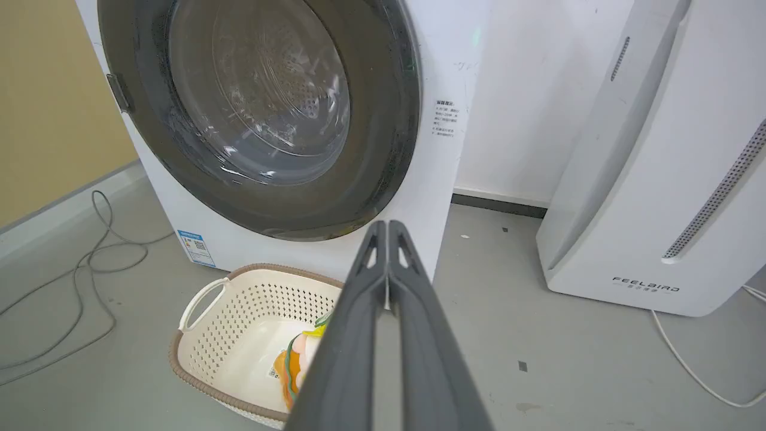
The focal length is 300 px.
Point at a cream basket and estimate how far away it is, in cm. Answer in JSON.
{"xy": [239, 305], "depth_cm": 59.3}
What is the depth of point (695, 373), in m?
0.580
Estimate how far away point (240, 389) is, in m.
0.534
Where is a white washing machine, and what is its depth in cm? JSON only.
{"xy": [446, 71], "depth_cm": 35.2}
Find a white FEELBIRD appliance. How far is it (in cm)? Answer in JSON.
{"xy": [659, 179], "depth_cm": 49.8}
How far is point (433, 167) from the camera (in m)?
0.429
